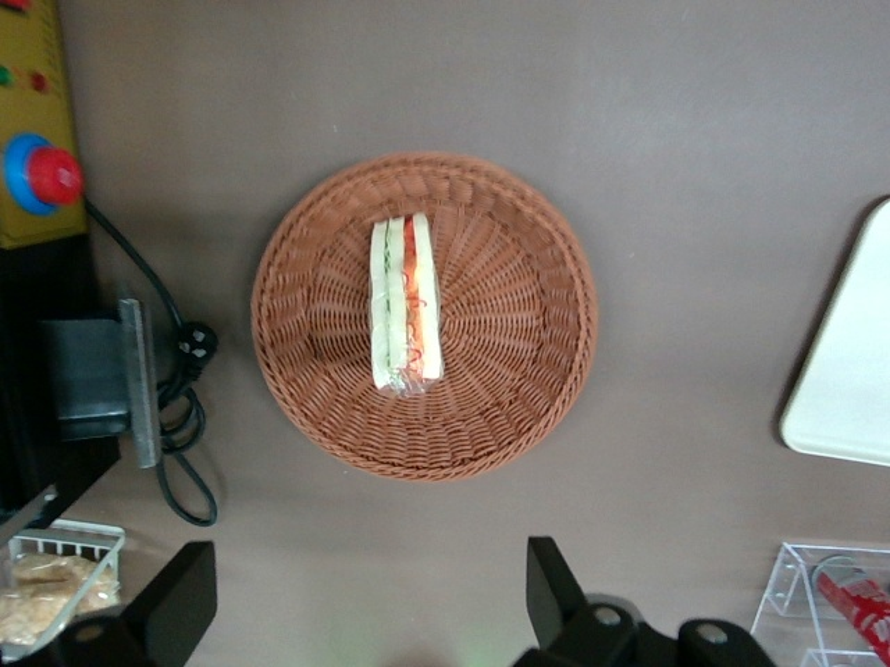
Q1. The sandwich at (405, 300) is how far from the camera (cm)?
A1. About 41.2 cm.

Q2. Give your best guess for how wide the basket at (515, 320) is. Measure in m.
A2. About 0.290 m.

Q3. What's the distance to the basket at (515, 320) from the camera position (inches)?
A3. About 19.6 in.

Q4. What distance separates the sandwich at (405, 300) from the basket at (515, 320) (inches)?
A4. About 5.0 in.

